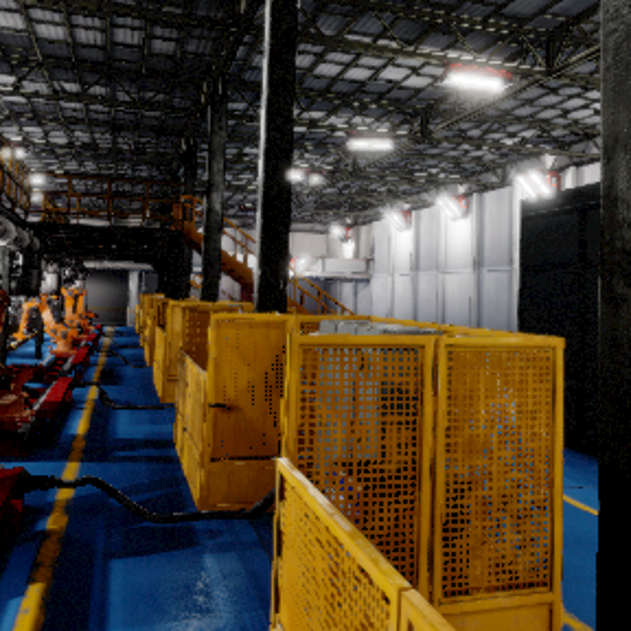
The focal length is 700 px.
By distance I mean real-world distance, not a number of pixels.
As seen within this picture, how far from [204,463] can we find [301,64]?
48.1 feet

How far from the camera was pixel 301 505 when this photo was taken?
155 inches

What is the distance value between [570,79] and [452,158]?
15.7m

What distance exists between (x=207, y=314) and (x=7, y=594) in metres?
6.61

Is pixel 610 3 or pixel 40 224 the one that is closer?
pixel 610 3

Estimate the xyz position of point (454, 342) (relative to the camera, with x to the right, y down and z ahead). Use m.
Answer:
(0.94, 0.16, 4.67)

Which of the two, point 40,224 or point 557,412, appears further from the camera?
point 40,224

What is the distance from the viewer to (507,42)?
1608 cm

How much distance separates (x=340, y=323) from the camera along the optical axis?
7698 mm

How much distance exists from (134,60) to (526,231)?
1295cm

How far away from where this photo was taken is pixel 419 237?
140 ft

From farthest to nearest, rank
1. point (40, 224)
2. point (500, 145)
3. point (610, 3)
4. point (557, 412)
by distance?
point (500, 145), point (40, 224), point (557, 412), point (610, 3)

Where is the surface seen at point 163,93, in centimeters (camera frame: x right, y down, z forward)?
(-506, -761, 2328)

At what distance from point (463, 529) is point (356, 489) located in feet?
3.15

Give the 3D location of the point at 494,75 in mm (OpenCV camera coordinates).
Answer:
(4236, -5699, 15775)

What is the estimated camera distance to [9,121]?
94.6ft

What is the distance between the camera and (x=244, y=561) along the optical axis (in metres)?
6.84

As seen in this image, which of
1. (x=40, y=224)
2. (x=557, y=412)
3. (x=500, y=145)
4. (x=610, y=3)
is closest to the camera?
(x=610, y=3)

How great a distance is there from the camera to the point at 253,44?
60.0 feet

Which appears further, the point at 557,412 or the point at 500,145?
the point at 500,145

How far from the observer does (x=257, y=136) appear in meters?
29.4

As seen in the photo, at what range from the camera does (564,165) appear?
2838cm

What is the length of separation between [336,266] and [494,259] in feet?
58.4
